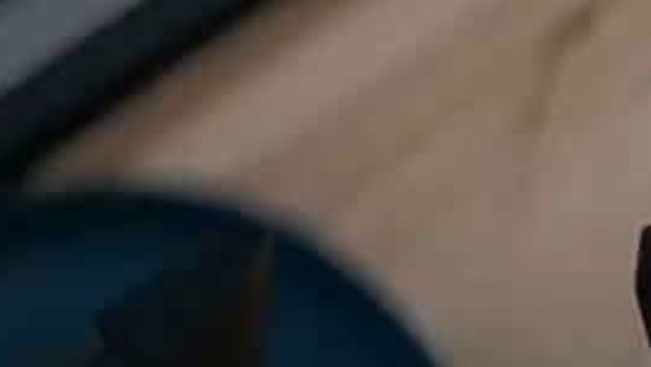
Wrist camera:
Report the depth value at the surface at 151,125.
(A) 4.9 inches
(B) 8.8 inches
(B)
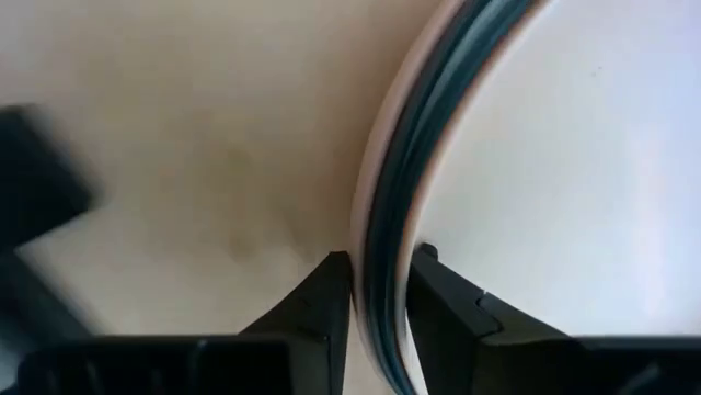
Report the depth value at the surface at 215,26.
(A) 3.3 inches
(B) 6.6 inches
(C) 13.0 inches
(A)
